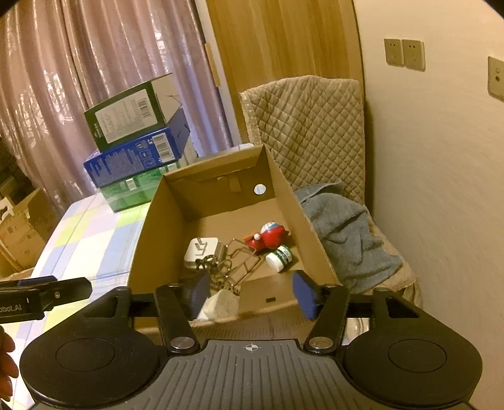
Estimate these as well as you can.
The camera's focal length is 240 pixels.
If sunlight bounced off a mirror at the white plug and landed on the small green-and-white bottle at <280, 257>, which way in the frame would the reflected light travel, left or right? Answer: Right
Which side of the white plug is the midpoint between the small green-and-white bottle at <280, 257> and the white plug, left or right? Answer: Right
